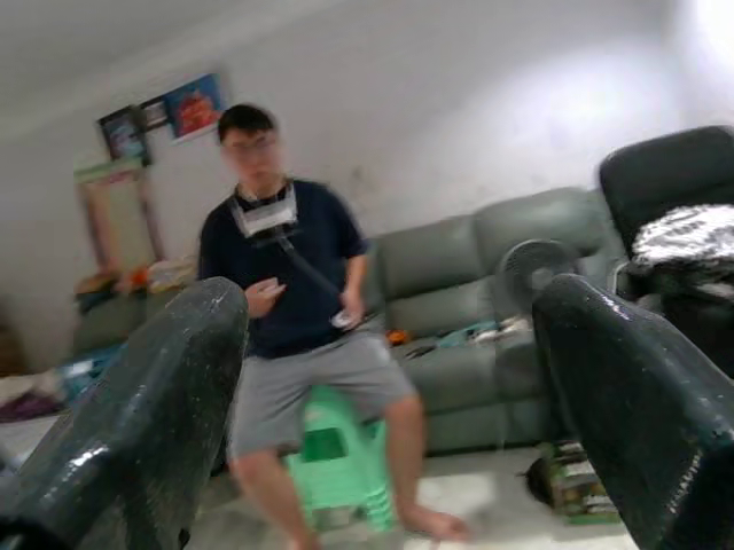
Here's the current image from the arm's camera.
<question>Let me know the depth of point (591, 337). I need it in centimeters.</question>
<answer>About 7.9 centimeters from the camera.</answer>
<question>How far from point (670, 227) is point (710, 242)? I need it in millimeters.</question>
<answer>Roughly 97 millimeters.</answer>
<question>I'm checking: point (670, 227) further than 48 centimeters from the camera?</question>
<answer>yep</answer>
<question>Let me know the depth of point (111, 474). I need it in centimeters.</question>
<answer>About 6.5 centimeters.</answer>
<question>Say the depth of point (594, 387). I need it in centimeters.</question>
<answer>Looks like 7.9 centimeters.</answer>
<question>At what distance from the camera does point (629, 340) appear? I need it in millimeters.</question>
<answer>Depth: 72 millimeters.</answer>
